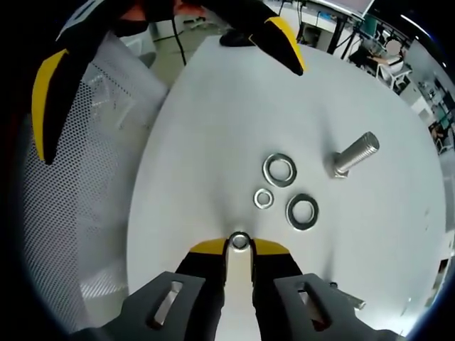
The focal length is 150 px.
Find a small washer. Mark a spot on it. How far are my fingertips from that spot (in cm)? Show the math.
Where the fingertips would meet: at (238, 242), depth ≈ 12.5 cm
Small washer: at (263, 206), depth ≈ 13.4 cm
Forward = object depth − fingertip depth = 13.4 − 12.5 = 0.9 cm
Right of the fingertips ≈ 2.3 cm
Down from the fingertips ≈ -3.2 cm
Total distance = √(forward² + right² + down²) = √(0.9² + 2.3² + (-3.2)²) = 4.0 cm
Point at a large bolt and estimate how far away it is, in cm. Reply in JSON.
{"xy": [359, 153], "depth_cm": 9.7}
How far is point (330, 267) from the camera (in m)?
0.11
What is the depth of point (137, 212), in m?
0.13
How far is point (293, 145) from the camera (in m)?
0.15
